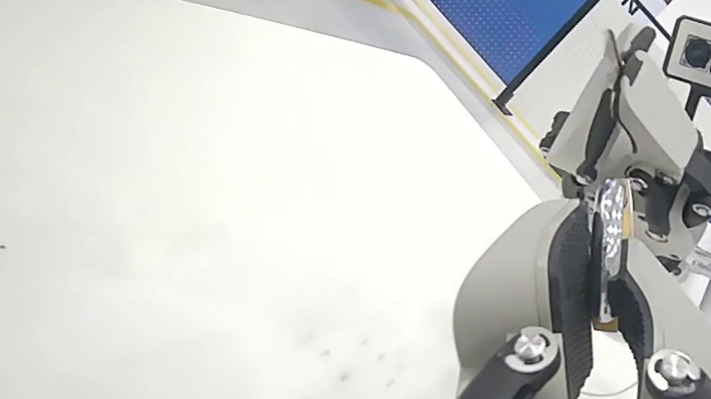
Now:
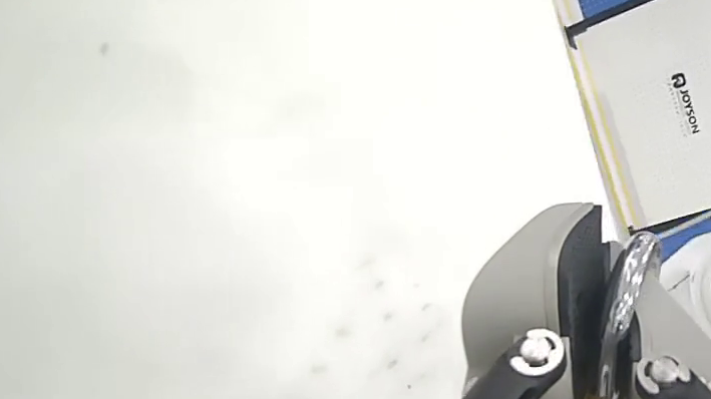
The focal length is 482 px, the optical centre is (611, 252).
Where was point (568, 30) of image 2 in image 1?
[496, 102]
